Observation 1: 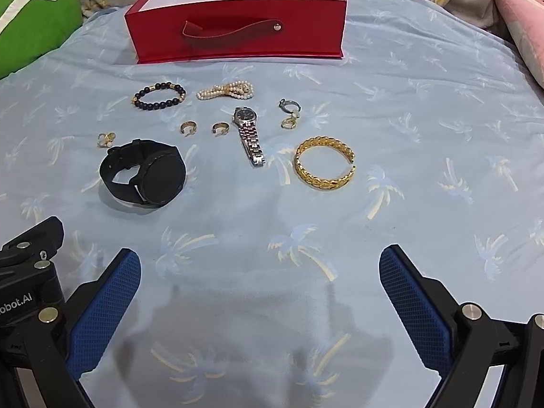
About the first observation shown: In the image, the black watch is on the left.
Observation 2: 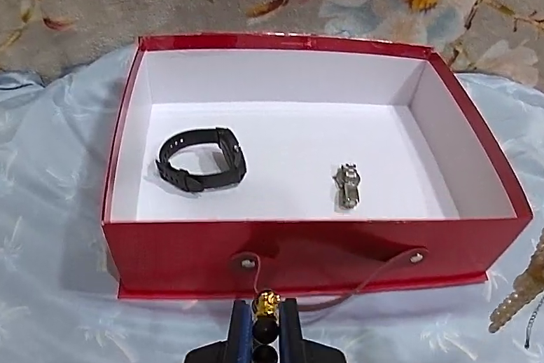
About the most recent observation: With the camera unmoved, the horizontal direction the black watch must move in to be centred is right.
